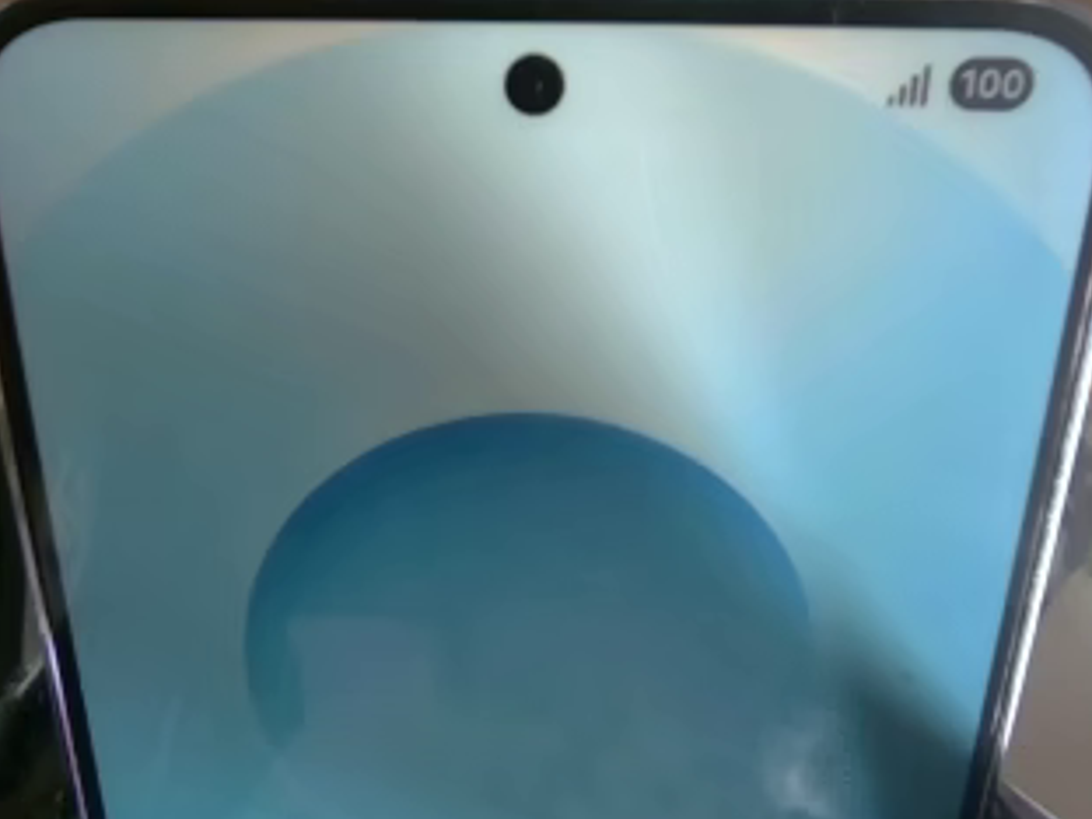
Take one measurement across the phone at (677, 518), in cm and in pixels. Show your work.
Real size: about 7.5 cm
Opposite edges: (26, 518), (1051, 518)
Apparent size = 1051 - 26 = 1025 px
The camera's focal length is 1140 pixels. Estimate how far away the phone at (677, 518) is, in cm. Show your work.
Depth = focal length * real size / apparent size = 1140 * 7.5 / 1025 = 8.3 cm
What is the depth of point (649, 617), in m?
0.087
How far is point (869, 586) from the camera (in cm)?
8.5
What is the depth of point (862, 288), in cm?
7.7
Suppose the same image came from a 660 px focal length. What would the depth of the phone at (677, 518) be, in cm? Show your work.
Depth = focal length * real size / apparent size = 660 * 7.5 / 1025 = 4.8 cm
